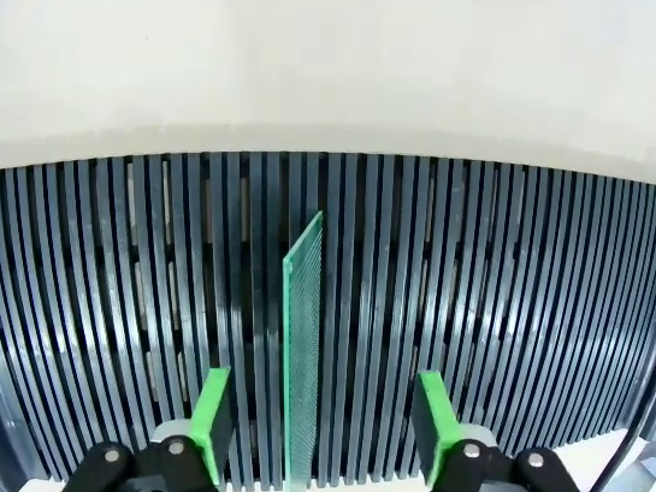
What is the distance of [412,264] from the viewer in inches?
7.48

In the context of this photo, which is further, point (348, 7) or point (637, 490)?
point (637, 490)

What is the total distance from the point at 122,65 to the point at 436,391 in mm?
185

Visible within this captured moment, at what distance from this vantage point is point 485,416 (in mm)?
221

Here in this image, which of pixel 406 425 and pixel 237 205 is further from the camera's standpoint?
pixel 406 425

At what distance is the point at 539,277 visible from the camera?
0.666 feet

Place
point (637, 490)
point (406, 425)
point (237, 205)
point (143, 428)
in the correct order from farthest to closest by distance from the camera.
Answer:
1. point (637, 490)
2. point (406, 425)
3. point (143, 428)
4. point (237, 205)

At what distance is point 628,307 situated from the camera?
22.0 centimetres

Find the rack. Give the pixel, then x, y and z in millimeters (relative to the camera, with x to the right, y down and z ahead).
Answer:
(510, 307), at (93, 30, 204)

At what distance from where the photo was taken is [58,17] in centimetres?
15.5

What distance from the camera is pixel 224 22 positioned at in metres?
0.17

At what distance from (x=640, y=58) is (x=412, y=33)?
162mm

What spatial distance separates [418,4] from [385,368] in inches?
7.04

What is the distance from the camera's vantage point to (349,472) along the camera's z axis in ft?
0.71

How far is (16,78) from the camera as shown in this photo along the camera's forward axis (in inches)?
6.23

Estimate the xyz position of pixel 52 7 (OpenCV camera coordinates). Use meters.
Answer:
(-0.130, -0.117, 0.153)

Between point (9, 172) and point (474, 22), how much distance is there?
0.23 m

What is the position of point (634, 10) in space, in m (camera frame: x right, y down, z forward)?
(0.197, -0.155, 0.195)
